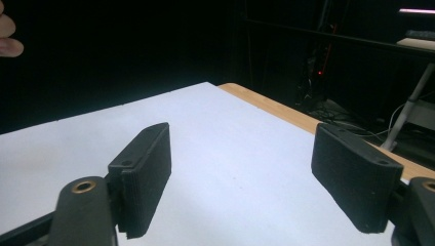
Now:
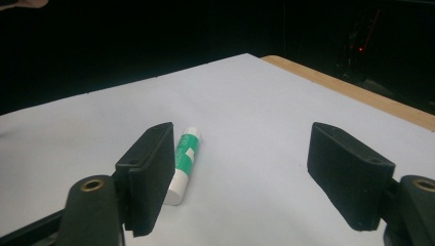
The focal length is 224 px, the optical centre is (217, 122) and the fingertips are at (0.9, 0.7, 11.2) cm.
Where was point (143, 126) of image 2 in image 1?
[109, 151]
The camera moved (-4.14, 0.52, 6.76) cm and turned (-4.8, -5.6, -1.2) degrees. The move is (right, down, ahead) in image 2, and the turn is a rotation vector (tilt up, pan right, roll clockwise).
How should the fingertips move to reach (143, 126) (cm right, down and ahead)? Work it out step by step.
In image 1: (109, 151)
Lens distortion: small
Corrected for the turn = (109, 151) rotated by (4.8, 5.6, 1.2) degrees = (135, 129)
Shift in x = 135 − 143 = -8 px, too small to triangulate
Depth ≈ 32.0 cm
Right of the camera = (x − centre x) × depth ÷ focal length = (143 − 217) × 32.0 ÷ 224 = -10.6 cm
Down from the camera = (y − centre y) × depth ÷ focal length = (126 − 122) × 32.0 ÷ 224 = 0.6 cm
Offset = (right, down, depth) − fingertips = (-10.6, 0.6, 32.0) − (0.9, 0.7, 11.2) = (-11.5, -0.1, 20.8) cm
Between the fingers? no
